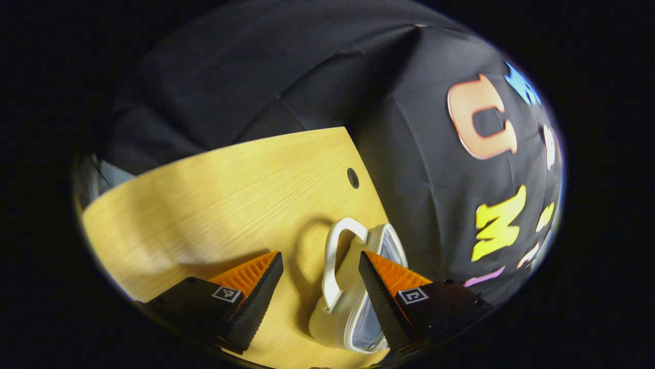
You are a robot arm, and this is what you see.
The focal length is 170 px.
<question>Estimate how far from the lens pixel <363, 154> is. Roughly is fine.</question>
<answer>481 millimetres</answer>
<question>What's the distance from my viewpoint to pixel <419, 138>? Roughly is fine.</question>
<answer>391 millimetres</answer>
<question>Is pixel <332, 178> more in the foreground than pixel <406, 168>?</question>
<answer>yes</answer>
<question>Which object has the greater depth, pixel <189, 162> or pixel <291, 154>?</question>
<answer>pixel <291, 154></answer>
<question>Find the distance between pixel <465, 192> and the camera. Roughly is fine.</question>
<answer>386 millimetres</answer>
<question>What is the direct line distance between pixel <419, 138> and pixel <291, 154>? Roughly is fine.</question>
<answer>373 millimetres</answer>
